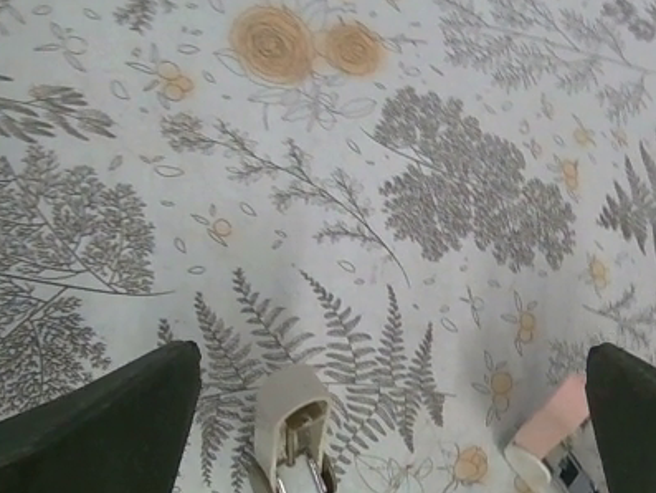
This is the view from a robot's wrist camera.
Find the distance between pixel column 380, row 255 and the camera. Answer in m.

0.307 m

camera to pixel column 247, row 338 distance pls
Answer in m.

0.277 m

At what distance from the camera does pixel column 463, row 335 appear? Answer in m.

0.313 m

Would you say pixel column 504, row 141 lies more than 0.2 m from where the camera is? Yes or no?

yes

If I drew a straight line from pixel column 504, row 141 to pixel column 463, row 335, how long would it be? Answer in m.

0.111 m

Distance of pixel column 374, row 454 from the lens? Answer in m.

0.284 m

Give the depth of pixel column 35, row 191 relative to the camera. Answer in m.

0.262 m

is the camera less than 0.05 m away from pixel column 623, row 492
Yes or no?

no

